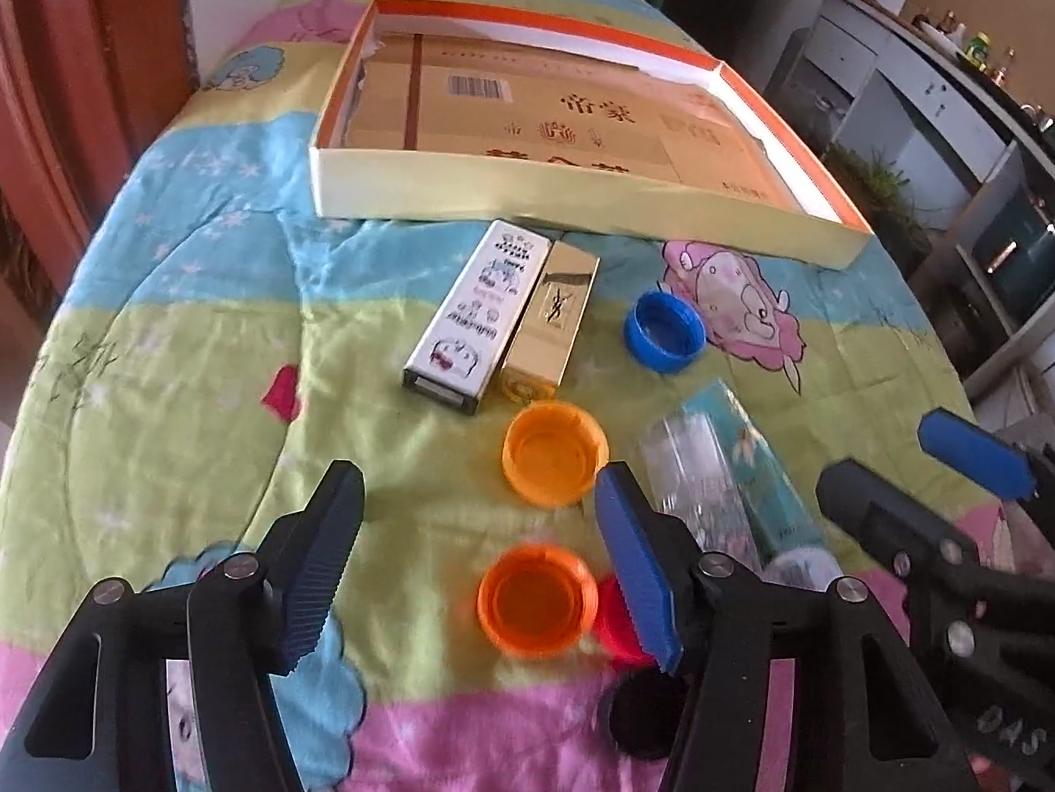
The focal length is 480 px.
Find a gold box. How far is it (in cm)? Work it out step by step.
Pixel: (551, 318)
Edges: (526, 309), (578, 330)
Apparent size = sqrt((578 - 526)^2 + (330 - 309)^2) = 56 px
Physical size ≈ 1.8 cm
Distance from the camera = focal length * physical size / apparent size = 480 * 1.8 / 56 = 15.4 cm
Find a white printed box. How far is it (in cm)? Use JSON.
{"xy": [473, 318], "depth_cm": 15.6}
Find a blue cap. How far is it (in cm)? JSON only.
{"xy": [665, 331], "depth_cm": 17.5}
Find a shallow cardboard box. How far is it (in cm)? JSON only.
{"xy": [575, 204], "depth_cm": 19.1}
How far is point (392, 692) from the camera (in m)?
0.10
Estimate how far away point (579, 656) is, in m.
0.11
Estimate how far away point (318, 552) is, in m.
0.08
